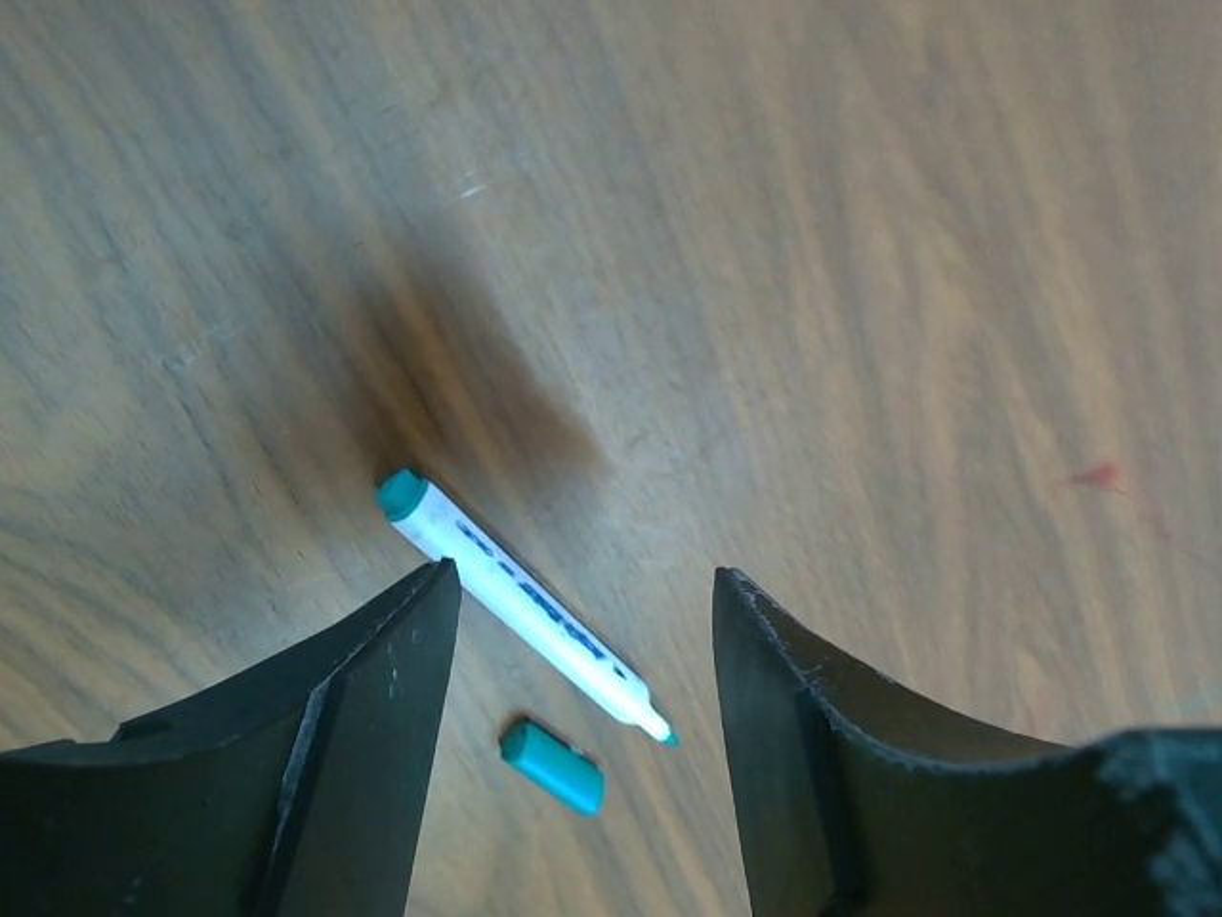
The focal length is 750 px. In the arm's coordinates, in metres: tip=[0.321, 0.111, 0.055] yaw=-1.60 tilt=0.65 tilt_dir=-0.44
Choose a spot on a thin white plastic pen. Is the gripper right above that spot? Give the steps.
Thin white plastic pen: at (426, 516)
Where the gripper would land: (538, 520)
Error right in the picture ≈ -0.027 m
Error up in the picture ≈ 0.007 m
Picture right, in the arm's axes = (cos(yaw), sin(yaw)) = (cos(-1.60), sin(-1.60)) = (-0.029, -1.000)
Picture up, in the arm's axes = (-sin(yaw), cos(yaw)) = (1.000, -0.029)
Move = error right * picture right + error up * picture up = -0.027 * (-0.029, -1.000) + 0.007 * (1.000, -0.029) = (0.008, 0.027) m
Target = tip + move = (0.321, 0.111) + (0.008, 0.027) = (0.329, 0.138) m
Length of the move = sqrt(0.008^2 + 0.027^2) = 0.028 m
Lined up (within 0.02 m)? 0.028 >= 0.02, so no
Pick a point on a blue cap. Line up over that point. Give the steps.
Blue cap: at (531, 753)
Where the gripper would land: (538, 520)
Error right in the picture ≈ -0.004 m
Error up in the picture ≈ -0.062 m
Picture right, in the arm's axes = (cos(yaw), sin(yaw)) = (cos(-1.60), sin(-1.60)) = (-0.029, -1.000)
Picture up, in the arm's axes = (-sin(yaw), cos(yaw)) = (1.000, -0.029)
Move = error right * picture right + error up * picture up = -0.004 * (-0.029, -1.000) + (-0.062) * (1.000, -0.029) = (-0.062, 0.006) m
Target = tip + move = (0.321, 0.111) + (-0.062, 0.006) = (0.259, 0.117) m
Length of the move = sqrt((-0.062)^2 + 0.006^2) = 0.062 m
Already lined up (within 0.02 m)? 0.062 >= 0.02, so no
